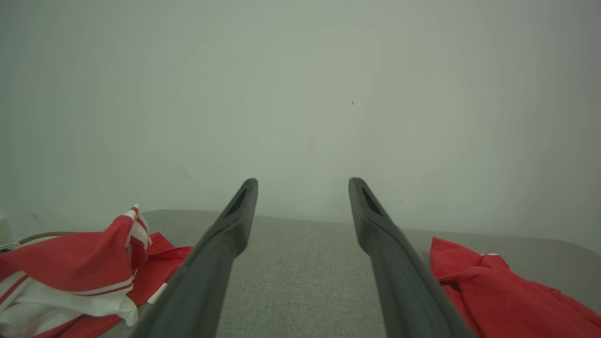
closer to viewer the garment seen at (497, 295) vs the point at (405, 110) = garment seen at (497, 295)
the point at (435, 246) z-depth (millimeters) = 331
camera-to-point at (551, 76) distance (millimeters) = 523
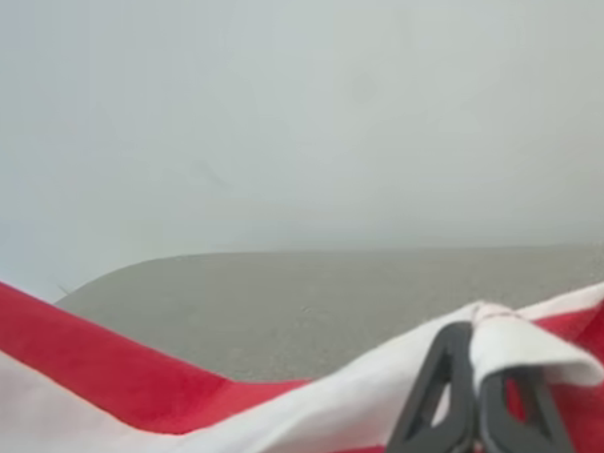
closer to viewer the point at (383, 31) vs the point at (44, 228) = point at (383, 31)
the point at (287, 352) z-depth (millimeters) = 355
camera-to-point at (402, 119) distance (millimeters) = 572
